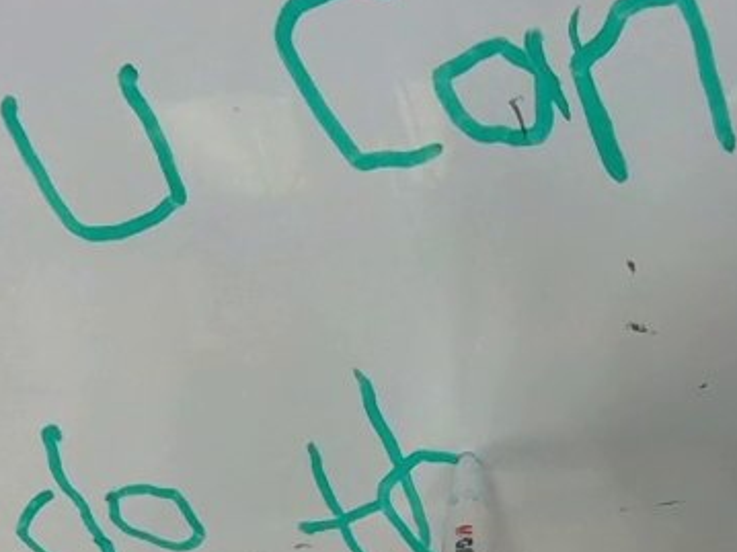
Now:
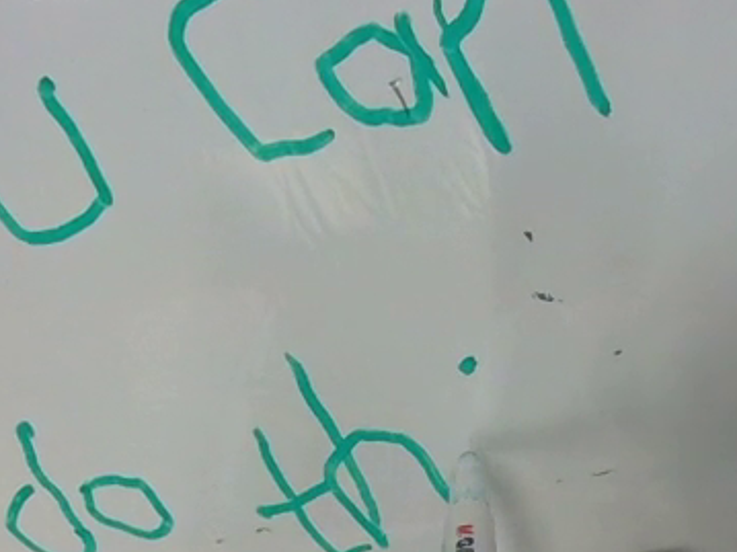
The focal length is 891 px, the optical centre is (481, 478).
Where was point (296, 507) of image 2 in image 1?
[342, 525]
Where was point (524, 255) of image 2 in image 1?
[623, 285]
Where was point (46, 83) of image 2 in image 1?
[128, 70]
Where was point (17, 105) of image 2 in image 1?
[91, 92]
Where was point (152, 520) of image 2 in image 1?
[182, 531]
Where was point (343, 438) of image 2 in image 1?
[404, 457]
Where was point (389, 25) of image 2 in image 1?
[518, 41]
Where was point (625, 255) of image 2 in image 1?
[727, 294]
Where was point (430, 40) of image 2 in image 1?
[559, 60]
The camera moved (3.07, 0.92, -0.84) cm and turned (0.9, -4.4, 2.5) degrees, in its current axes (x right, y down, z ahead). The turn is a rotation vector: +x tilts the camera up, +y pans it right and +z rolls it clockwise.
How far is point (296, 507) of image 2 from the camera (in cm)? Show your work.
Same point in image 1: (342, 525)
Lens distortion: small
Corrected for the turn = (342, 525) rotated by (-0.9, 4.4, -2.5) degrees = (414, 543)
Shift in x = 414 - 296 = 118 px
Pixels from centre = 414 - 481 = -67 px
Depth = (focal length × move right - pixels from centre × move ahead) / shift = (891 × 3.07 - (-67) × (-0.84)) / 118 = (2735.37 - 56.28) / 118 = 2679.09 / 118 = 22.7 cm
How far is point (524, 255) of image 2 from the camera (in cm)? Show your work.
Same point in image 1: (623, 285)
Lens distortion: small
Corrected for the turn = (623, 285) rotated by (-0.9, 4.4, -2.5) degrees = (685, 289)
Shift in x = 685 - 524 = 161 px
Pixels from centre = 685 - 481 = 204 px
Depth = (focal length × move right - pixels from centre × move ahead) / shift = (891 × 3.07 - 204 × (-0.84)) / 161 = (2735.37 - (-171.36)) / 161 = 2906.73 / 161 = 18.1 cm
